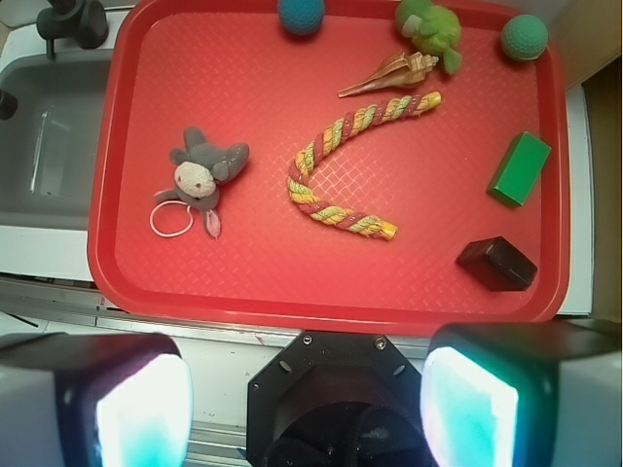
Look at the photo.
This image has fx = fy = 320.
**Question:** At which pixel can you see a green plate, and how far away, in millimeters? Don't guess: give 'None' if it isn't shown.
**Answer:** None

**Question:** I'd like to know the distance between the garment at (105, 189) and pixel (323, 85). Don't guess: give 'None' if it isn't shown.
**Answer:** None

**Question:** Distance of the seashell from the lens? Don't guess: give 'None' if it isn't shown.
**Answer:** 307 millimetres

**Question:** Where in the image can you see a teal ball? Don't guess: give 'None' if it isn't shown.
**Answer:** (524, 36)

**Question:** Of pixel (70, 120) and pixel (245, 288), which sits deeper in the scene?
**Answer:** pixel (70, 120)

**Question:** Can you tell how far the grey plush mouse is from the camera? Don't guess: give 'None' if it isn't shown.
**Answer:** 283 millimetres

